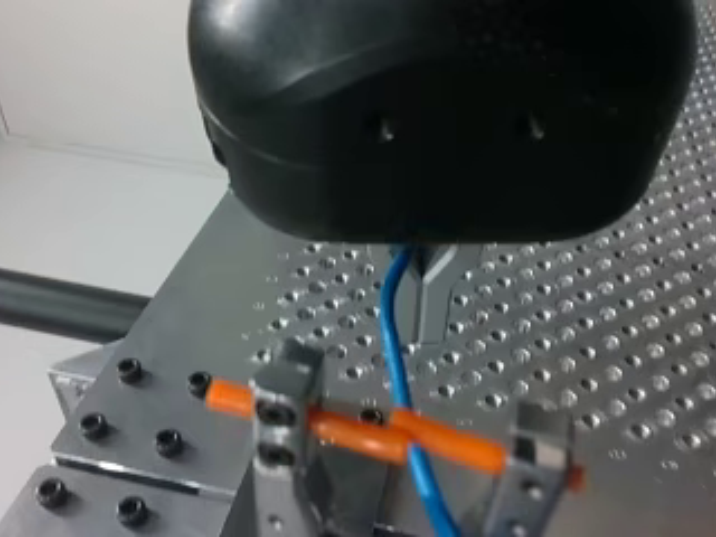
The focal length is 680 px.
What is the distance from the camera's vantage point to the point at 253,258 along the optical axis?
349mm

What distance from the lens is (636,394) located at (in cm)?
29.4

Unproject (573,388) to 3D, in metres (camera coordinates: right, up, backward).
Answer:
(0.093, -0.052, -0.293)

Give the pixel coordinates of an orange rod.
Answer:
(354, 432)

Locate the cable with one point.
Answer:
(394, 336)

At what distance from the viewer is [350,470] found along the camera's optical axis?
0.25m

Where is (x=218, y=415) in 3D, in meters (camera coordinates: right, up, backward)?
(-0.056, -0.059, -0.272)

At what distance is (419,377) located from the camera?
293 mm

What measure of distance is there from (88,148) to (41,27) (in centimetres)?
30.3

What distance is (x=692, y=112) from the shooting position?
1.667ft

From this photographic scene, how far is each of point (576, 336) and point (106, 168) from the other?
1.56 m

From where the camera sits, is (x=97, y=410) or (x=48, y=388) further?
(x=48, y=388)

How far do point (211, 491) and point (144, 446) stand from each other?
34 mm

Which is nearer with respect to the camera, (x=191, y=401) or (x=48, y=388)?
(x=191, y=401)

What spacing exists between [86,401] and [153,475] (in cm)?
4.7

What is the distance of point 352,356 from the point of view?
0.30 metres

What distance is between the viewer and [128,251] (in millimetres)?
1447

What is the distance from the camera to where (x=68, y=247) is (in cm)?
144.6

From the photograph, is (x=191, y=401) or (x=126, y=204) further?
(x=126, y=204)
